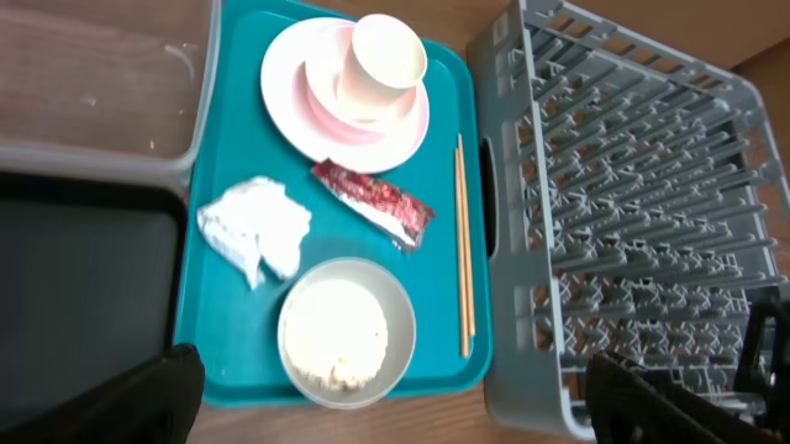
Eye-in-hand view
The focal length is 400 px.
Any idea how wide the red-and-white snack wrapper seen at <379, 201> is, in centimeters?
~4.0 centimeters
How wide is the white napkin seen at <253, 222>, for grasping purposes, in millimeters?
~87 millimeters
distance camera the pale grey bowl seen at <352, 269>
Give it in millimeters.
~364 millimeters
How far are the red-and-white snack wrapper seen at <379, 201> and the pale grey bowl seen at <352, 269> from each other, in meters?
~0.076 meters
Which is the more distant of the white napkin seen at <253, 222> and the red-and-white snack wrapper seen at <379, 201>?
the red-and-white snack wrapper
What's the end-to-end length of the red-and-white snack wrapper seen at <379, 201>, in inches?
~4.4 inches
